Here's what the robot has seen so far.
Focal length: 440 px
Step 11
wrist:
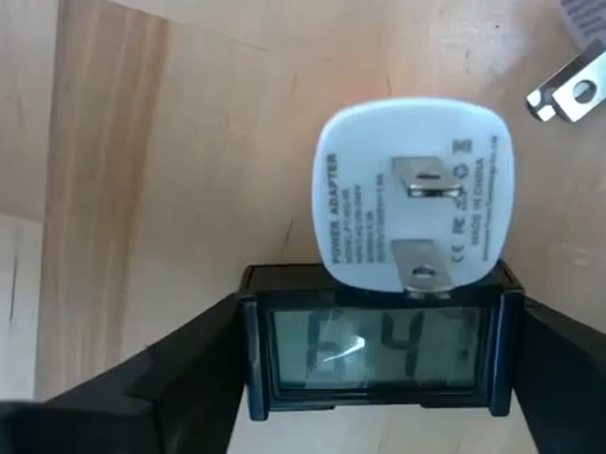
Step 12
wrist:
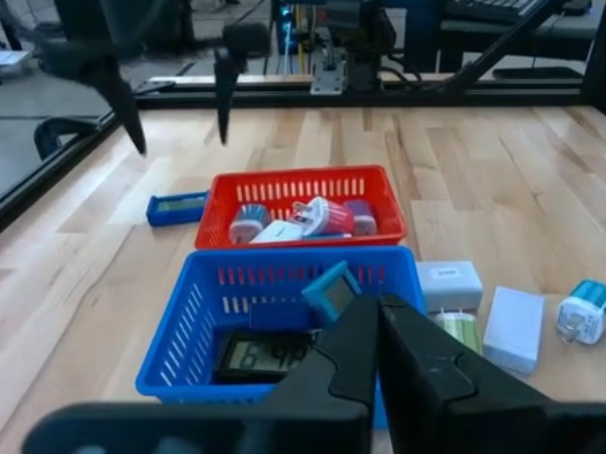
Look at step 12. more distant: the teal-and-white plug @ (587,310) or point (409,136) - point (409,136)
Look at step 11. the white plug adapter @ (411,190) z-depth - 6.1 centimetres
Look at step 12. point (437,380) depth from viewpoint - 6.2 centimetres
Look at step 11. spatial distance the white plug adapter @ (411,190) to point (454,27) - 4.2 centimetres
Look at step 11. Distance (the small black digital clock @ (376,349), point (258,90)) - 6.0 centimetres
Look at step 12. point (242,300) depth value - 31.8 centimetres
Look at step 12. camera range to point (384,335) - 8.5 centimetres
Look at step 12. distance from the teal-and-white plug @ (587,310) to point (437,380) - 27.3 centimetres
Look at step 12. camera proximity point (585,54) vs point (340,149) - point (340,149)
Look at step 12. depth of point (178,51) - 38.6 centimetres
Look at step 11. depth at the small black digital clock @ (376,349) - 9.3 centimetres
